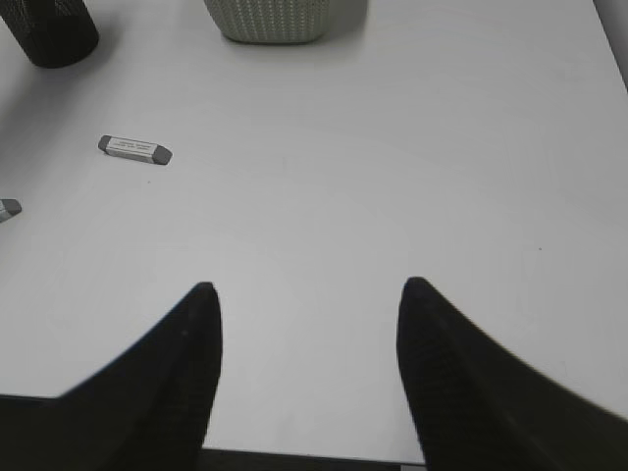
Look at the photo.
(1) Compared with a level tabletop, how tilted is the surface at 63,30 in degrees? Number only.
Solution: 86
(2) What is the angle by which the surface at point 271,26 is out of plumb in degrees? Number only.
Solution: 9
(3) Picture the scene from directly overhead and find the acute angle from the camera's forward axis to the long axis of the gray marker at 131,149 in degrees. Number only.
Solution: 72
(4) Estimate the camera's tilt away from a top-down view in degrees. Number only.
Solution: 29
